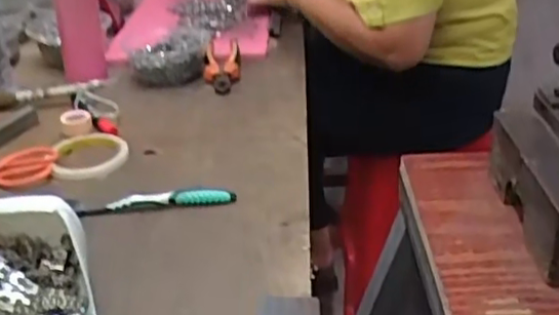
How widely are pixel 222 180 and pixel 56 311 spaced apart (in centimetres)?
27.5

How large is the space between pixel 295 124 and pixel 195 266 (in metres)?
0.29

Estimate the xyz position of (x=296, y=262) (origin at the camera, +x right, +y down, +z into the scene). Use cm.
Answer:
(1.5, 9.4, 60.3)

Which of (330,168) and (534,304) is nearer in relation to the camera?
(534,304)

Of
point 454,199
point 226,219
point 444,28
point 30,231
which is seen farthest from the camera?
point 444,28

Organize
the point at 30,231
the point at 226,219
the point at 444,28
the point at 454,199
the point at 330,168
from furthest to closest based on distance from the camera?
the point at 330,168, the point at 444,28, the point at 454,199, the point at 226,219, the point at 30,231

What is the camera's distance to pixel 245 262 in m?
0.61

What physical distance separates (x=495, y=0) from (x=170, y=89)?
2.075ft

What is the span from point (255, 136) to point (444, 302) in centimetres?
31.8

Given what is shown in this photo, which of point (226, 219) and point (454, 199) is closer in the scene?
point (226, 219)

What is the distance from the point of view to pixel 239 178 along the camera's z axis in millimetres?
740

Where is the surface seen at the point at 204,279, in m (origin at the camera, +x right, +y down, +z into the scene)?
(-0.065, 0.106, 0.579)

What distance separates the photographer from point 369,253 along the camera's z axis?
146.5cm

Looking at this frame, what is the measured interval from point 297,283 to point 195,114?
1.268 feet

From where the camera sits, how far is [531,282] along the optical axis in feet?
2.02

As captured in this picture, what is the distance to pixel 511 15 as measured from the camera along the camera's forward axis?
1242 millimetres

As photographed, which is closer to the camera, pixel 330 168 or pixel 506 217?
pixel 506 217

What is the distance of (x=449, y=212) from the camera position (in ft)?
2.39

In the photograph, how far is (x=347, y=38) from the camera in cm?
115.3

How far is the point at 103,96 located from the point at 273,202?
36.2 centimetres

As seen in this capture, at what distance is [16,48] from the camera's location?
3.645 ft

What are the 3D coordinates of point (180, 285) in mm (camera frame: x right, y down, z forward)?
(-86, 110, 570)

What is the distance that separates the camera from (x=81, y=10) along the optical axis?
0.97 m
